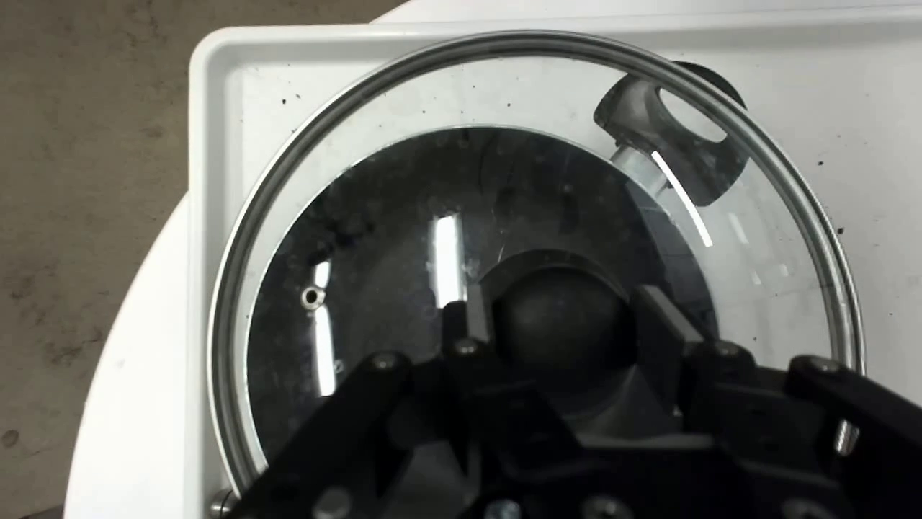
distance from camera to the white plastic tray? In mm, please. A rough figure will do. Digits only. 397
